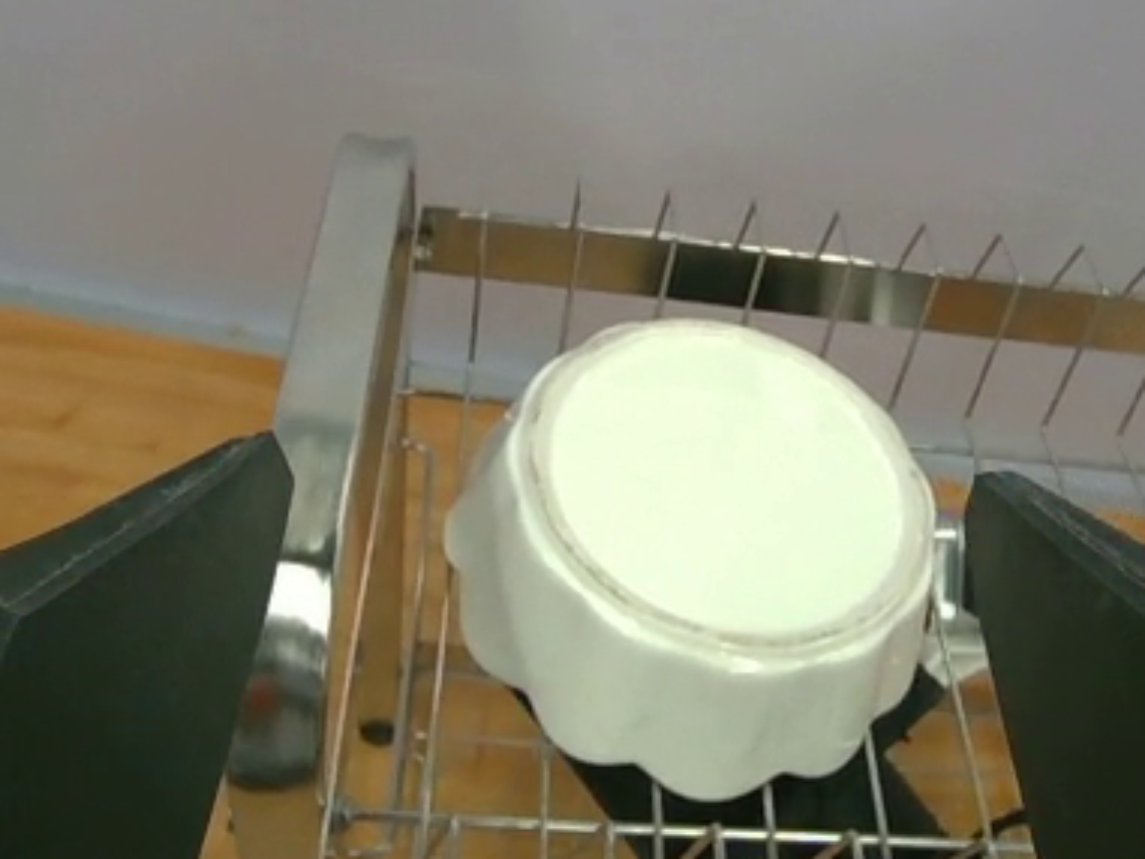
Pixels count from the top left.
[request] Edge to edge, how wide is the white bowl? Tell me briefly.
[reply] I'd estimate 12.6 centimetres.
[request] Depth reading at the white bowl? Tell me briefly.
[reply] 29.6 centimetres from the camera.
